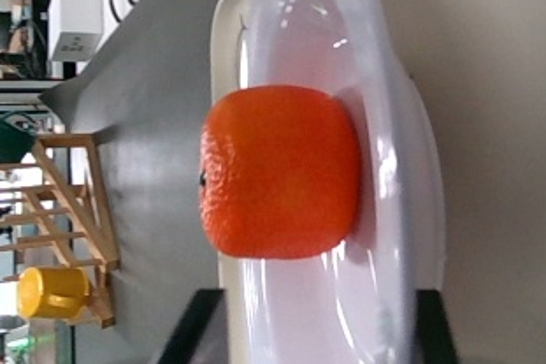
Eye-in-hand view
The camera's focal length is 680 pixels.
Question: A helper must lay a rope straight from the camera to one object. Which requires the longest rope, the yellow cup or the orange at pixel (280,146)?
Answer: the yellow cup

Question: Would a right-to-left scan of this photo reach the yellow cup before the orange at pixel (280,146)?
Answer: no

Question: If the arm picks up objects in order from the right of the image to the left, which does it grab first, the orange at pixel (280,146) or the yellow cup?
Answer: the orange

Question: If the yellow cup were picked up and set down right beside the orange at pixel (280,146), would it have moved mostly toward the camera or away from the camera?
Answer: toward the camera

